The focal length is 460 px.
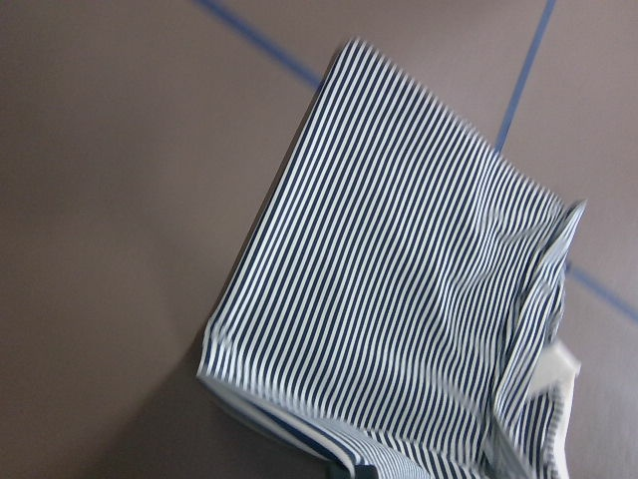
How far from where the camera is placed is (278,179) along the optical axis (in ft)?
1.211

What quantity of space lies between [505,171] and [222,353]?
32.1 centimetres

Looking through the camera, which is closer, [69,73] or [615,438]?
[69,73]

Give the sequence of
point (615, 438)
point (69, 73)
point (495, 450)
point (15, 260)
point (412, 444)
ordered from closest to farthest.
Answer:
point (15, 260) → point (69, 73) → point (412, 444) → point (495, 450) → point (615, 438)

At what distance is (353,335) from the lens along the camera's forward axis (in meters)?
0.368

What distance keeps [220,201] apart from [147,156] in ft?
0.200

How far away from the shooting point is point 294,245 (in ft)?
1.193

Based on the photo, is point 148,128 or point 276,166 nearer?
point 148,128

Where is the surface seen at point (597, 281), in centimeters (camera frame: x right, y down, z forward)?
(29.3, 4.2, 48.8)

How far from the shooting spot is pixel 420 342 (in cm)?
38.9

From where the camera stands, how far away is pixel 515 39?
49.3 centimetres

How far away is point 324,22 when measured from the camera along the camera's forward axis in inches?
15.97

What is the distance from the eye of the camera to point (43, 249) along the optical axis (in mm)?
303

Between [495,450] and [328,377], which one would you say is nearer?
[328,377]

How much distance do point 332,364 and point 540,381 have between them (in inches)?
8.34

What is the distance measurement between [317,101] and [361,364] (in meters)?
0.220

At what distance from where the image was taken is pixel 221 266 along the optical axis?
0.344 meters

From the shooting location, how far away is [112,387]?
0.306 meters

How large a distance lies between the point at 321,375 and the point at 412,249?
132 millimetres

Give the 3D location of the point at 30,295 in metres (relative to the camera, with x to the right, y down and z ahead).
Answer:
(-0.185, 0.034, 0.296)

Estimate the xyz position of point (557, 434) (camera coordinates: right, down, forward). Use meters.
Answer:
(0.221, 0.178, 0.428)

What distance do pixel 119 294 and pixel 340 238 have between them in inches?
6.71

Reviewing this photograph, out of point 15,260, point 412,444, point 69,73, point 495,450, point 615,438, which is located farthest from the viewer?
point 615,438
